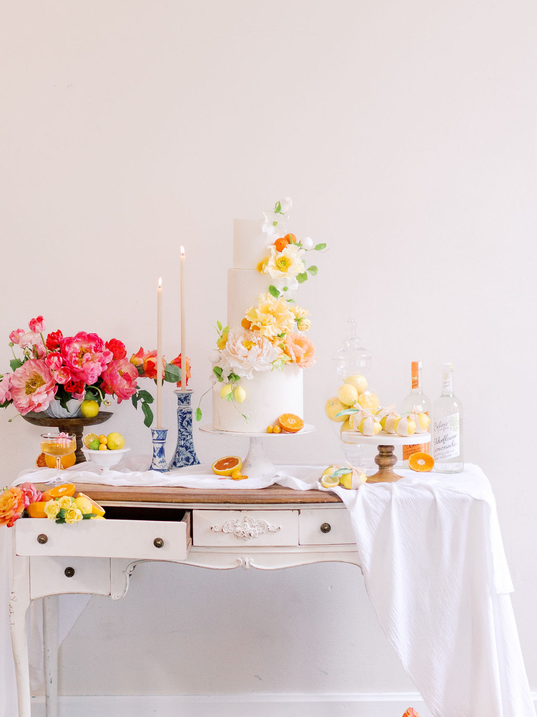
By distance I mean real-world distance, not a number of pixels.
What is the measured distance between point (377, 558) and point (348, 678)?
65 cm

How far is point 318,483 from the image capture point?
86.4 inches

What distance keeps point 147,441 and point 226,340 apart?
545 millimetres

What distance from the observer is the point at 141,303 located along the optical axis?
2.56m

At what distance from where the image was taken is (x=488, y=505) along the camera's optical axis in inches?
83.0

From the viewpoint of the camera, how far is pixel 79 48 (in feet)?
8.30

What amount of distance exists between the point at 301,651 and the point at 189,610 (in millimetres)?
347

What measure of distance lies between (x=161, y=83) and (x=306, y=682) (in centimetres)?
179

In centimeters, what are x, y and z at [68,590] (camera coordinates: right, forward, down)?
(-49, 218, 57)

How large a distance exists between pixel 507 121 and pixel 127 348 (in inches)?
50.5

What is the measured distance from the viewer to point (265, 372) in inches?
85.5

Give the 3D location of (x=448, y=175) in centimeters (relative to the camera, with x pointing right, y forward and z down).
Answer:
(52, 257, -53)

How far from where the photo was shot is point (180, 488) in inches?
85.1

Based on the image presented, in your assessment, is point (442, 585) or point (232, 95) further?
point (232, 95)

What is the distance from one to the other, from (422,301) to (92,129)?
1087mm

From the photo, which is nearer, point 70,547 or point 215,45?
point 70,547

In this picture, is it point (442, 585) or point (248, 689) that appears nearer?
point (442, 585)

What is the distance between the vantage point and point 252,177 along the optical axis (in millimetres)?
2558

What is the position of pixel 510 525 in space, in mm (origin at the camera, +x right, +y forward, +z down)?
(705, 2626, 486)

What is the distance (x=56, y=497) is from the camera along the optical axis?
2082 millimetres

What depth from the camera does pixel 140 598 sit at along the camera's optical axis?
260cm
